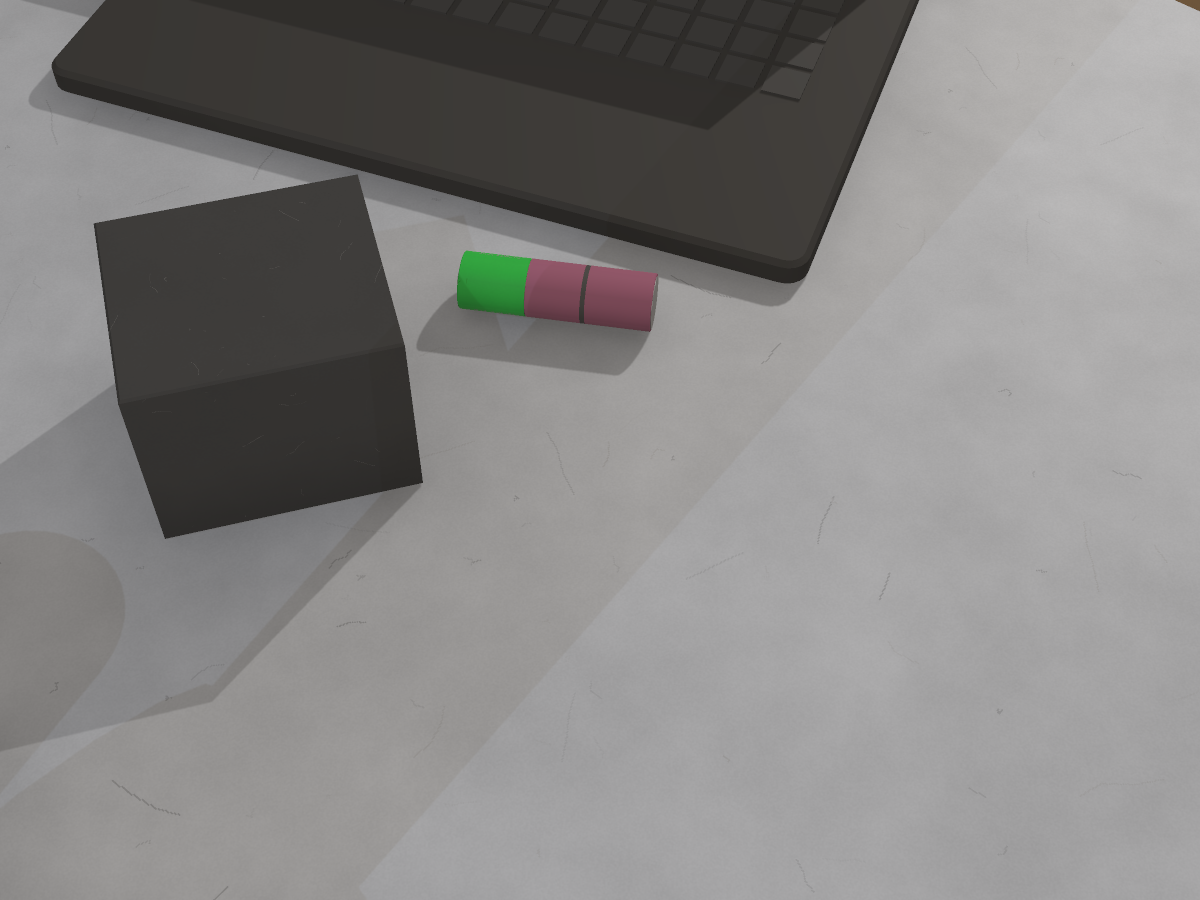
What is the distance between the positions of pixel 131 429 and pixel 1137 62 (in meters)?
0.440

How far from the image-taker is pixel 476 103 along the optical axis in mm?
671

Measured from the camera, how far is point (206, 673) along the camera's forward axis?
1.728ft

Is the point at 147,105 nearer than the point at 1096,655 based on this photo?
No

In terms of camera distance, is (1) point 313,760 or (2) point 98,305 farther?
(2) point 98,305

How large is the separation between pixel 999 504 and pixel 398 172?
0.853 feet

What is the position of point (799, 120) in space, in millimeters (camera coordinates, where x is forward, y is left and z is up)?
(665, -78, 129)

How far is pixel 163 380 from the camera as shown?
1.661 feet

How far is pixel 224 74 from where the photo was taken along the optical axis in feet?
2.234

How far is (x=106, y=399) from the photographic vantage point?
594 mm

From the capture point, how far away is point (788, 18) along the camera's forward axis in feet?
2.309

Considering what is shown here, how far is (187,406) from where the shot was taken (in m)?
0.510

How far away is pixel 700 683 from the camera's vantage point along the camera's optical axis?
1.723 feet

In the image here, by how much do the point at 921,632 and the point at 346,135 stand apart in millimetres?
295

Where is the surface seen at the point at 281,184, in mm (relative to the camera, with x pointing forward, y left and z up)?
(660, 123, 103)

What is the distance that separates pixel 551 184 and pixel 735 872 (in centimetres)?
27.6

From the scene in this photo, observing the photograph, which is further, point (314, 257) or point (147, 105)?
point (147, 105)

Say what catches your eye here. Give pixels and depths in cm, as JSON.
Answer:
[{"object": "battery", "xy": [557, 290], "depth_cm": 60.1}]
